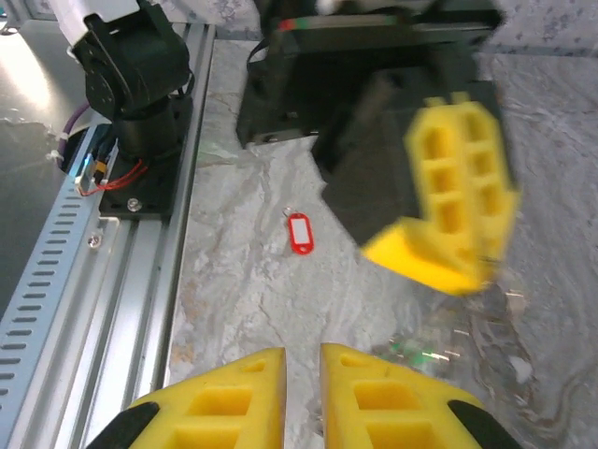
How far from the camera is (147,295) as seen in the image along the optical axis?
319 millimetres

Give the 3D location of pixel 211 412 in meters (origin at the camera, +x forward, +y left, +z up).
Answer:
(0.073, 0.018, -0.038)

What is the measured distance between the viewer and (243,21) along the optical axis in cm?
61.5

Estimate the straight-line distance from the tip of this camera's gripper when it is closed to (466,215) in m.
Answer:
0.069

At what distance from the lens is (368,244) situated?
0.435 ft

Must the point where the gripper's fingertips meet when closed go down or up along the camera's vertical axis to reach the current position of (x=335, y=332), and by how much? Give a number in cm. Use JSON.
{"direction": "down", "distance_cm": 5.6}

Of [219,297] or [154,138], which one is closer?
[219,297]

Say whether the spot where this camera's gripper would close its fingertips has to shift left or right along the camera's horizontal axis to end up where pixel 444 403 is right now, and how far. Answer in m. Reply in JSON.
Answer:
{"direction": "right", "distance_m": 0.024}

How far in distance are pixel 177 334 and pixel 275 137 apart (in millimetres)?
222

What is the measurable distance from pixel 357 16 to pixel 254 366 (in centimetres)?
10.8

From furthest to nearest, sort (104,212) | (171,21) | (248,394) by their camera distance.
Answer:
(171,21)
(104,212)
(248,394)

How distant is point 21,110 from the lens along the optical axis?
0.444m

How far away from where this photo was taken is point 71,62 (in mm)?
516

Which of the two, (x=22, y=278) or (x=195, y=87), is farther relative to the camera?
(x=195, y=87)

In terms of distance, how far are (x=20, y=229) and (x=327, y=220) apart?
0.983 ft

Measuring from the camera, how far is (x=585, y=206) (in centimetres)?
42.7

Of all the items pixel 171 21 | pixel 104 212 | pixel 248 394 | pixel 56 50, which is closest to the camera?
pixel 248 394

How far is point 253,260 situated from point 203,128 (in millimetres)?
203

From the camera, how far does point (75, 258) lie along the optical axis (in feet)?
1.093

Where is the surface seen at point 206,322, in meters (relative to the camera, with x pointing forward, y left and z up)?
(0.308, 0.079, -0.082)

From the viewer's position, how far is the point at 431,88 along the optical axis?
0.393 feet

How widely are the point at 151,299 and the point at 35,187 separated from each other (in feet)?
0.622

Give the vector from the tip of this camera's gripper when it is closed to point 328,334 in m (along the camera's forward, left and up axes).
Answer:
(0.217, -0.023, -0.058)

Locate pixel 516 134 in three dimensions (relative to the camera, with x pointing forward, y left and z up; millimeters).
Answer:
(499, -298, 125)

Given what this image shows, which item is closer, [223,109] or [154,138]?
[154,138]

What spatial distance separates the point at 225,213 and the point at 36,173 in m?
0.211

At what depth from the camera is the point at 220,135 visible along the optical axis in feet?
1.471
